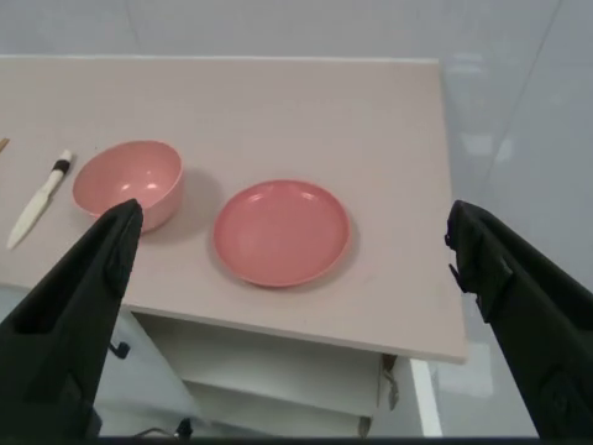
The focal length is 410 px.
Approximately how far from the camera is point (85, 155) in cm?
65.1

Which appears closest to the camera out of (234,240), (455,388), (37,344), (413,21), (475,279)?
(37,344)

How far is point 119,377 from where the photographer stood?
2.589 ft

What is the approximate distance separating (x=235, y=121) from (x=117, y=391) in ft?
2.26

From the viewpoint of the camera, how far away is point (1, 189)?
60.7cm

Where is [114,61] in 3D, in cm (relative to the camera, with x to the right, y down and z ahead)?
(-41.1, -36.2, 87.3)

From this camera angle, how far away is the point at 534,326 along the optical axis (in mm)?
86

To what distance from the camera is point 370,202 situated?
53.9 cm

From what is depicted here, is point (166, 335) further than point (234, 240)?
Yes

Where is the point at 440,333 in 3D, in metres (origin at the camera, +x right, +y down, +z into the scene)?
(0.144, 0.112, 0.416)

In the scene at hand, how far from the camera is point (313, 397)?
72.5 cm

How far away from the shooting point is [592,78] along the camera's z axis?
2.537 ft

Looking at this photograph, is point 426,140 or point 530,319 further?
point 426,140

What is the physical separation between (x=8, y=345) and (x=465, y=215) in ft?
0.36

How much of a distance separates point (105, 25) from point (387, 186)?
2.334 feet

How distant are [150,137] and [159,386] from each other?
1.555 feet

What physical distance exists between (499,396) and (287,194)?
92.6cm

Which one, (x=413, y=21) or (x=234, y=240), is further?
(x=413, y=21)

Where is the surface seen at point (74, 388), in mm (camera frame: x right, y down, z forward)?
(-43, 32, 75)

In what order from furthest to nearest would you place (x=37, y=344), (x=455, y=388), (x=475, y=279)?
(x=455, y=388)
(x=475, y=279)
(x=37, y=344)

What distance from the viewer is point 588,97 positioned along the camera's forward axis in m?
0.80

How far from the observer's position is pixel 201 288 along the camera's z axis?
464mm

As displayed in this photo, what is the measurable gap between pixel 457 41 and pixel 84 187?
687 millimetres
